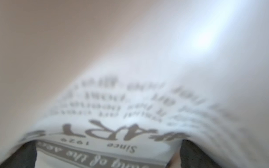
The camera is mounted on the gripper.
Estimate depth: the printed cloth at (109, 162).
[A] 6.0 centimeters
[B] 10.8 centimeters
B
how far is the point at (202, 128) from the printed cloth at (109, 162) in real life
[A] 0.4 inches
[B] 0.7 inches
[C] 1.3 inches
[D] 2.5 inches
D
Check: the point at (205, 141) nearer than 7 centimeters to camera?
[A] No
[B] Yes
A
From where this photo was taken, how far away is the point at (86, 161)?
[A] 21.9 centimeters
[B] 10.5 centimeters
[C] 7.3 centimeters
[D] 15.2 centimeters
B
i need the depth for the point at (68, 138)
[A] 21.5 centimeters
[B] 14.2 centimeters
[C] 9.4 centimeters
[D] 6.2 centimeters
C
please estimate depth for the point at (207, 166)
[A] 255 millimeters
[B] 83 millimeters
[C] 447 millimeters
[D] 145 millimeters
B
